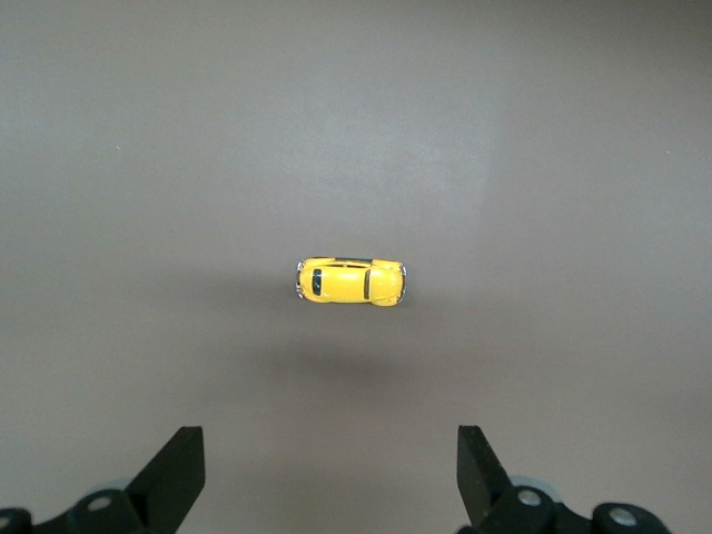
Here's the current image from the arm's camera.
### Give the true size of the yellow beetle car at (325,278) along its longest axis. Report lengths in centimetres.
around 10.7 cm

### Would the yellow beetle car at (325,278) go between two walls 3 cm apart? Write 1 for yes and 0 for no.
0

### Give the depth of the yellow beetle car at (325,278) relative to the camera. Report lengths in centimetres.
around 41.8 cm

